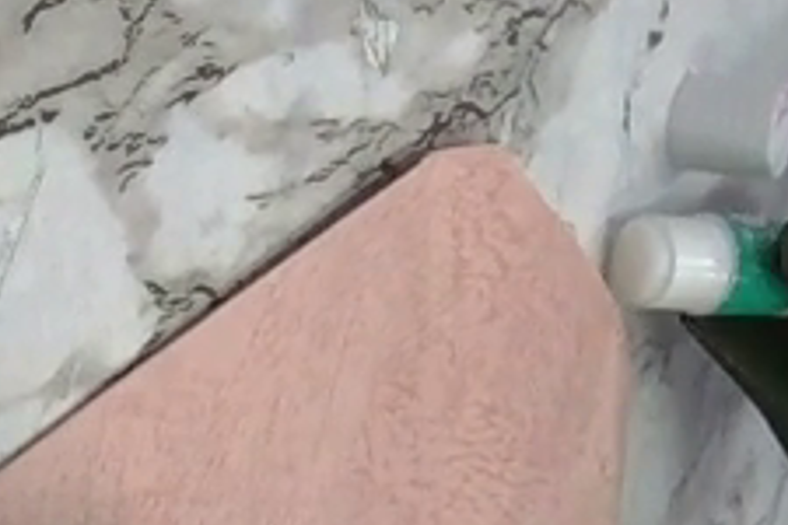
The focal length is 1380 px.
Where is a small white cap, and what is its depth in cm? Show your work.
Pixel: (667, 257)
Edge pixels: (611, 264), (737, 264)
Size in pixels = 737 − 611 = 126 px
True size ≈ 2.5 cm
Distance from the camera = focal length × true size / size in pixels = 1380 × 2.5 / 126 = 27.4 cm
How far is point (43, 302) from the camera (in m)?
0.14
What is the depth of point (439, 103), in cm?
19.7
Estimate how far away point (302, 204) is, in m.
0.17
